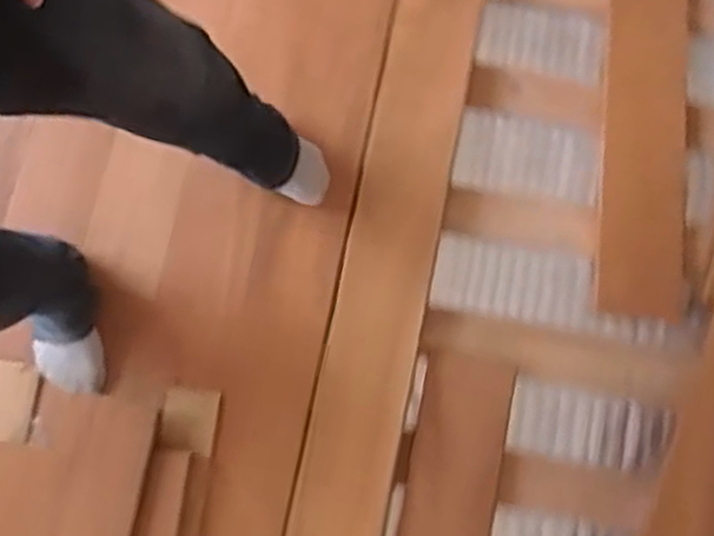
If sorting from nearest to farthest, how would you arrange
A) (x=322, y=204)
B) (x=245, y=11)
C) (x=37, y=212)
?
(x=37, y=212) < (x=322, y=204) < (x=245, y=11)

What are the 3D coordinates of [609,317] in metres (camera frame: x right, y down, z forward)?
(0.427, 0.081, 1.415)

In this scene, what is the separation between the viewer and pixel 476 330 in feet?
4.597

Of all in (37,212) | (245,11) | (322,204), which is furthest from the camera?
(245,11)

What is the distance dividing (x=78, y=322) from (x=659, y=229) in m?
0.987

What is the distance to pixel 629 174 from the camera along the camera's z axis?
1.482m

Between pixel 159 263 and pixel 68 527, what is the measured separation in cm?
44.0

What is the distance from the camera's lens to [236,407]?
140.8 cm

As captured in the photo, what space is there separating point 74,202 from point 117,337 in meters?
0.234

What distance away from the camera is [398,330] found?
4.532 feet

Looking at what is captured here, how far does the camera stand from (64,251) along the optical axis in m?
1.320

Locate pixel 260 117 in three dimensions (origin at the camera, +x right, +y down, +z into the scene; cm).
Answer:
(-15.4, -24.5, 133.2)

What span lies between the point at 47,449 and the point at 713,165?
1215 mm

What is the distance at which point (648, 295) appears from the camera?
1420 millimetres

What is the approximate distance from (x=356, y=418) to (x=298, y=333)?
0.555 ft

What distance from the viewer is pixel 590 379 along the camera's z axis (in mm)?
1389

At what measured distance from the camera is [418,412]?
4.578 ft

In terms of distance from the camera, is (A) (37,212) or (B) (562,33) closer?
(A) (37,212)

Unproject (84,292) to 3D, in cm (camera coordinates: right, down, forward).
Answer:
(-43.5, 3.6, 134.9)

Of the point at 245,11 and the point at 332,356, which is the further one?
the point at 245,11

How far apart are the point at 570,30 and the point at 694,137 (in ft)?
0.978

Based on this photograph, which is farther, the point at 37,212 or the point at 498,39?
the point at 498,39

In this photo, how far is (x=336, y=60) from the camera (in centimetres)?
149.6
